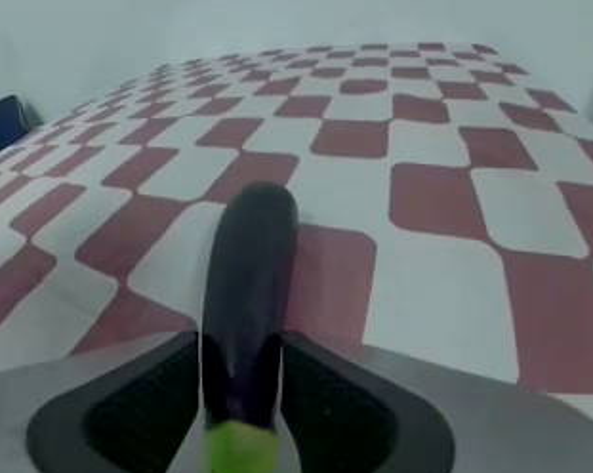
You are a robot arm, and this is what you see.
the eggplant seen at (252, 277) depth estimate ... 12.0 centimeters
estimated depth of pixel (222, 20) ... 66.7 centimeters
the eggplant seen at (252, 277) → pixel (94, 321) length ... 10.4 centimeters
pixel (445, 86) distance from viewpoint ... 36.8 centimeters
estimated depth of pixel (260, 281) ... 12.0 centimeters
